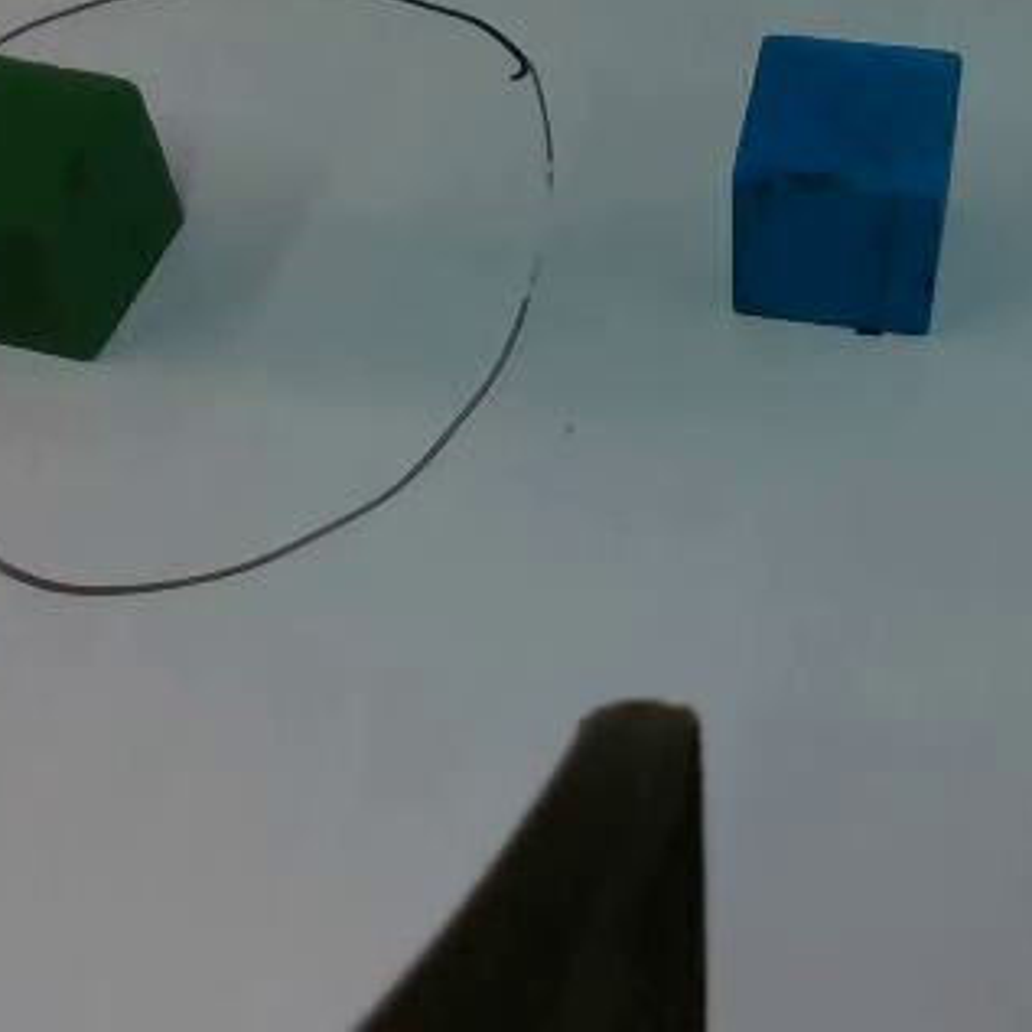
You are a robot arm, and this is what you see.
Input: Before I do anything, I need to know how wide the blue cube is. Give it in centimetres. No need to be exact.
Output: The estimated width of the blue cube is 5 cm.
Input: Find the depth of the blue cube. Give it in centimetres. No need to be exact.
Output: From the lens, the blue cube is about 45 cm away.
